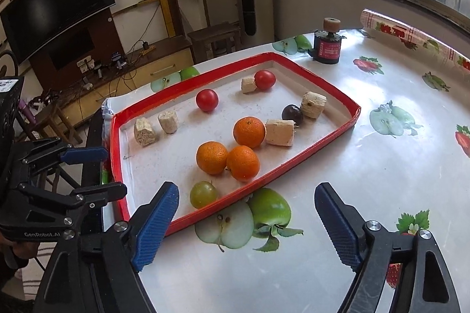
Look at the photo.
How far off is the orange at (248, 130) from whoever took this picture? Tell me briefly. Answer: It's about 22.1 centimeters away.
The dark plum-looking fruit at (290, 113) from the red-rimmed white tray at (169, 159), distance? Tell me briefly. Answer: I'd say 15.9 centimeters.
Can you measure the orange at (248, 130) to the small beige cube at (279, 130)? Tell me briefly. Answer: Roughly 3.4 centimeters.
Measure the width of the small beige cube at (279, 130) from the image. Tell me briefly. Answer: 3.1 centimeters or so.
